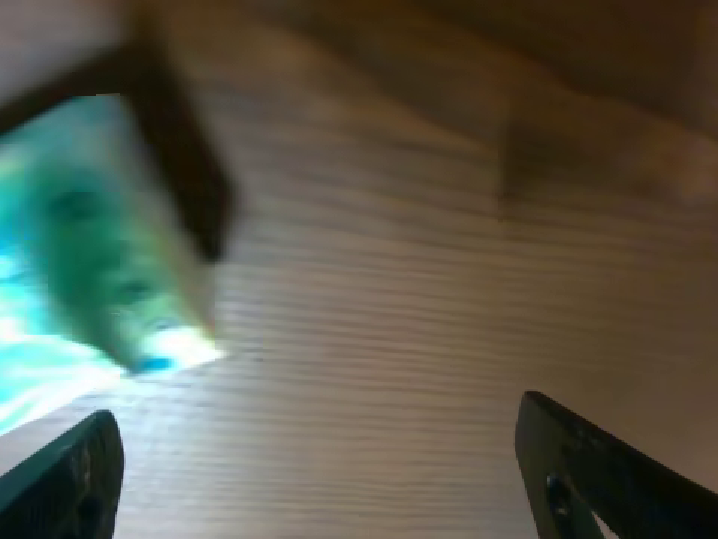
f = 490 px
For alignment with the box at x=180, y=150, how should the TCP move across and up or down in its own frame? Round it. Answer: left: 1 inch, up: 2 inches
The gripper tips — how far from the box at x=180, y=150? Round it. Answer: 3 inches
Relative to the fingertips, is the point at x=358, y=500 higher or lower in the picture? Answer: lower
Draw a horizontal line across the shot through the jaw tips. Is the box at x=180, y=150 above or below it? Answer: above
